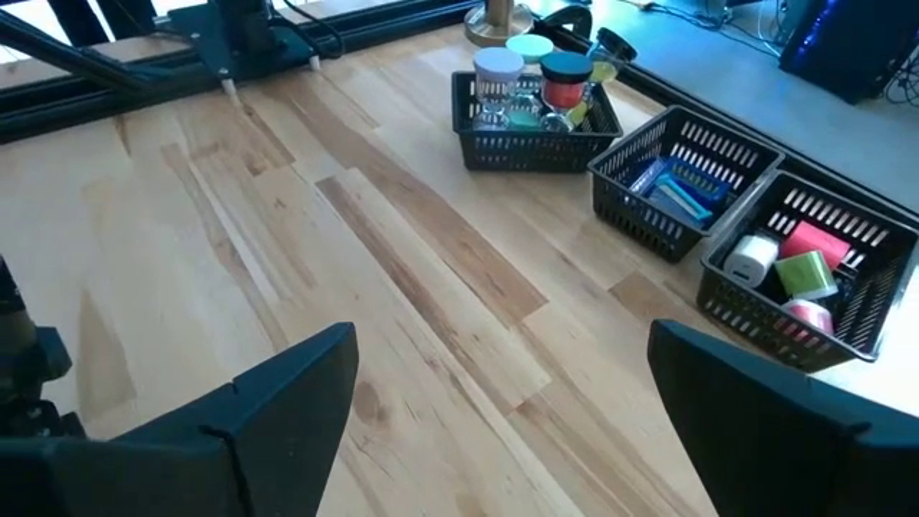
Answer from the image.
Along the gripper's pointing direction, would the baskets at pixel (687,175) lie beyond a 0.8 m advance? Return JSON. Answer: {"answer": false}
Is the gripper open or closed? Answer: It's open
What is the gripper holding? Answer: Nothing
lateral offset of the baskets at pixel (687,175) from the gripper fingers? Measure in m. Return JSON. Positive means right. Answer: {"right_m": 0.200}
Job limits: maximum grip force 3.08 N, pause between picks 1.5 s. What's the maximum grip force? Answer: 3.08 N
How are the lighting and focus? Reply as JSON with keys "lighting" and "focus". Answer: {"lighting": "bright", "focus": "slightly soft"}
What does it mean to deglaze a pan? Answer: Loosening browned bits with liquid
